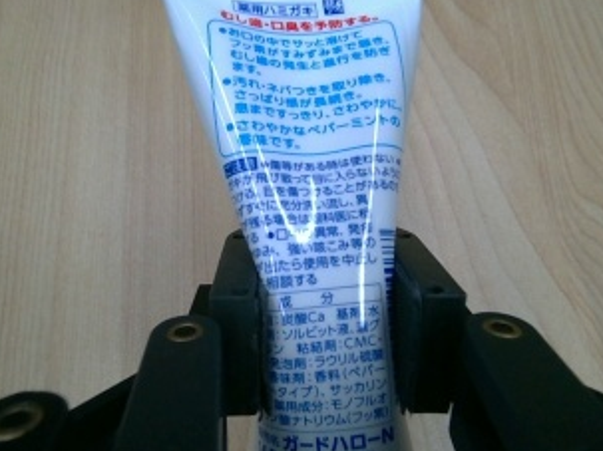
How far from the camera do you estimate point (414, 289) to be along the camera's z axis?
7.7 cm

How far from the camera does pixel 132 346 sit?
0.156 m

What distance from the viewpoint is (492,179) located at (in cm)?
19.1

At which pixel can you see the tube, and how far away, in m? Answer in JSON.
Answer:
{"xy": [311, 110], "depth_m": 0.084}

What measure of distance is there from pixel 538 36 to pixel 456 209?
0.350 ft

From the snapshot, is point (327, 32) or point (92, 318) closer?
point (327, 32)

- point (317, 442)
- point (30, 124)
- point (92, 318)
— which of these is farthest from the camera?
point (30, 124)

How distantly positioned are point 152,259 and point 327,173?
109 mm

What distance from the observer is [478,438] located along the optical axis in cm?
6.7

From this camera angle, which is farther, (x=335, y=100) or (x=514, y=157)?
(x=514, y=157)

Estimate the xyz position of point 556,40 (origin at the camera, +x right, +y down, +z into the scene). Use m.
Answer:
(0.126, -0.091, 0.218)

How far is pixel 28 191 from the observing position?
0.566 ft

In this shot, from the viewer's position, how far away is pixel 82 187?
17.5 centimetres

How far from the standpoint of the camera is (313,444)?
0.260ft

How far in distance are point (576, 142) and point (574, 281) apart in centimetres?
6.6

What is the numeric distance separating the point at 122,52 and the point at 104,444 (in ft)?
0.607

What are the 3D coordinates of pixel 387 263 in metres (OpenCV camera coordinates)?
(0.016, 0.007, 0.084)

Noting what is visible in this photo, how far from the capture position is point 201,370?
0.198ft
